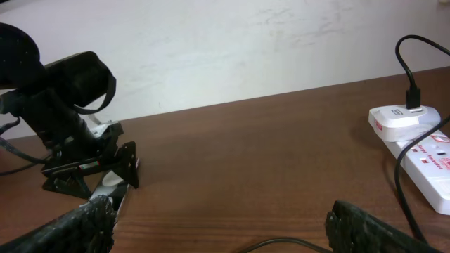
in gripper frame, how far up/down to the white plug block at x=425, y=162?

8.2cm down.

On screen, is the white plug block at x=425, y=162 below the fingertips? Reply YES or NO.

NO.

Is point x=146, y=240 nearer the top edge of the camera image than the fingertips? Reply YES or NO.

NO.

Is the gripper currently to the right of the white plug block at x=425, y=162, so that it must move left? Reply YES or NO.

NO.

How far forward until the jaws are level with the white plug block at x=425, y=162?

15.9cm.

